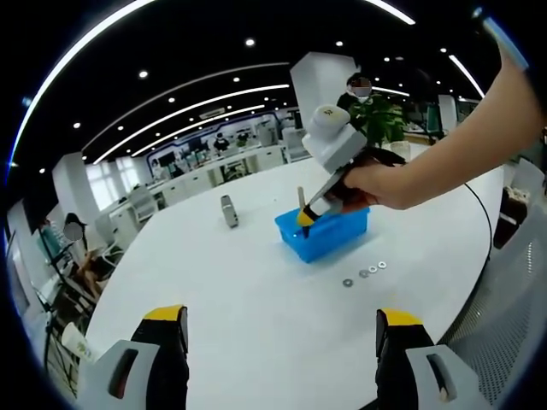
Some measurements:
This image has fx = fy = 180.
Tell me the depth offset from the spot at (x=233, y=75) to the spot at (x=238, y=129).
The spot at (x=238, y=129) is farther by 2.02 metres.

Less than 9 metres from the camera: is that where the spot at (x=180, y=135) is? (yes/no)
yes

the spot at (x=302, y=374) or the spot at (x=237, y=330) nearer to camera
The spot at (x=302, y=374).

